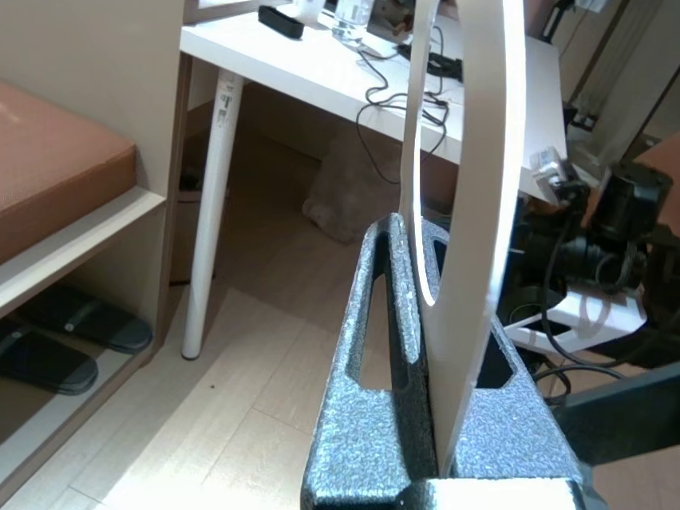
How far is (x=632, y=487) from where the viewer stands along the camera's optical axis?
4.158 feet

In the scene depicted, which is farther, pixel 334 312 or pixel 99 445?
pixel 334 312

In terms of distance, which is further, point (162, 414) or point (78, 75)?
point (162, 414)

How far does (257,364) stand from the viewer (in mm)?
1227

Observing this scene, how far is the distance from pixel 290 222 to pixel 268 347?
0.543 m

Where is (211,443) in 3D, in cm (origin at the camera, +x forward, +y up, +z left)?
(104.4, -37.9, 25.8)

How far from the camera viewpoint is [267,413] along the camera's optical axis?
1.134 meters

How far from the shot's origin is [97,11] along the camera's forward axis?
775 millimetres

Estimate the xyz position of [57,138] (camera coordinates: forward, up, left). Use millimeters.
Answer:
(814, 180, 439)

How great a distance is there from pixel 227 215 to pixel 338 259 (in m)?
0.373

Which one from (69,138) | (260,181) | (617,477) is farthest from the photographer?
(260,181)

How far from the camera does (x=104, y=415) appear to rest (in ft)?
3.358

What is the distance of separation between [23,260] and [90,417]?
42.4 centimetres

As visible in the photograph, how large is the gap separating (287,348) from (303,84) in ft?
2.430

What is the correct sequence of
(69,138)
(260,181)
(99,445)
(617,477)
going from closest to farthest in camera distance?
(69,138), (99,445), (617,477), (260,181)

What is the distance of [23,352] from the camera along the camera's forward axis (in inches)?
38.13

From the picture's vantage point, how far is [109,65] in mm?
816

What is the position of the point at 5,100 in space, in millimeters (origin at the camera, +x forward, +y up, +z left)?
(851, 249, 541)

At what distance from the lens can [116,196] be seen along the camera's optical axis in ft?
2.880

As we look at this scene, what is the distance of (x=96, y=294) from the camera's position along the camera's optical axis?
1.108 metres

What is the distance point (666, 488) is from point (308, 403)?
962mm

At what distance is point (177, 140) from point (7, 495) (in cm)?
64.2

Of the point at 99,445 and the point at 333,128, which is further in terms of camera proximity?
the point at 333,128
